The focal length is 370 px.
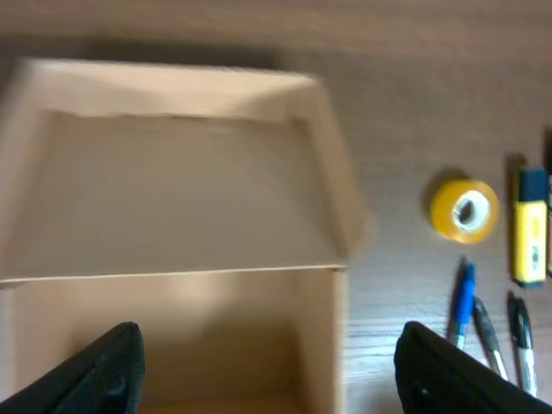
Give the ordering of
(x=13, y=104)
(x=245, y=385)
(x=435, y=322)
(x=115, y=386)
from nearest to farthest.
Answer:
(x=115, y=386), (x=13, y=104), (x=245, y=385), (x=435, y=322)

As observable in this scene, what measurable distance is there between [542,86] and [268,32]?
0.27 metres

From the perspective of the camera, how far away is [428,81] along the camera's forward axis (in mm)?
335

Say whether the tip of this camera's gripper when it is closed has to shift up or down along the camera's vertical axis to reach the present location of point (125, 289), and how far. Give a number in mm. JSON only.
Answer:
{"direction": "down", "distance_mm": 32}

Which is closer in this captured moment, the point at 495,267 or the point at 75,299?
the point at 75,299

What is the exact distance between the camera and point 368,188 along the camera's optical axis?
1.086 ft

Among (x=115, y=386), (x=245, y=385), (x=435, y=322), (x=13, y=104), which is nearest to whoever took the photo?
(x=115, y=386)

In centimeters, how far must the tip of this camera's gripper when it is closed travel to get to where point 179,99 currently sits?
21.8

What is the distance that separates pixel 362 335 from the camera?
339mm

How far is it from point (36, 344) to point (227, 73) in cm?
21.3

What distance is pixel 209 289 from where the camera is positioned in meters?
0.31

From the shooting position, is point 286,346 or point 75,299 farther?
point 286,346

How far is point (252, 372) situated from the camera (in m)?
0.32

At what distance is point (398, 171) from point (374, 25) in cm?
12.9

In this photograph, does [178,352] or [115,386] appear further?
[178,352]

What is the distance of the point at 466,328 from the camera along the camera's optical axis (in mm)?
357

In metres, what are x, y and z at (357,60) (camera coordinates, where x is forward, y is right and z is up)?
(0.321, 0.070, 0.126)

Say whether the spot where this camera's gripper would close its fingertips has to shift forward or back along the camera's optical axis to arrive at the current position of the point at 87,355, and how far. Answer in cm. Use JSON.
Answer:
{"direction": "back", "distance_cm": 2.2}

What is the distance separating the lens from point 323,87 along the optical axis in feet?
1.04

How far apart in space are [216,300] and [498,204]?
10.48 inches

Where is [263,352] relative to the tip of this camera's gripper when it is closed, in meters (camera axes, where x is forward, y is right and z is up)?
(0.227, -0.010, -0.092)

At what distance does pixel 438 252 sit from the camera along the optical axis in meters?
0.35

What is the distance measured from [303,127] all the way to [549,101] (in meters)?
0.25

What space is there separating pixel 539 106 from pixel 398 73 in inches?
6.00

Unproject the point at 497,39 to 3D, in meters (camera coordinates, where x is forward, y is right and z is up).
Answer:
(0.345, 0.207, 0.157)

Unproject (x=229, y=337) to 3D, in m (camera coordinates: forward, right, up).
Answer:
(0.316, -0.040, -0.111)

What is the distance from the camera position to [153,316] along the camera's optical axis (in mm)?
304
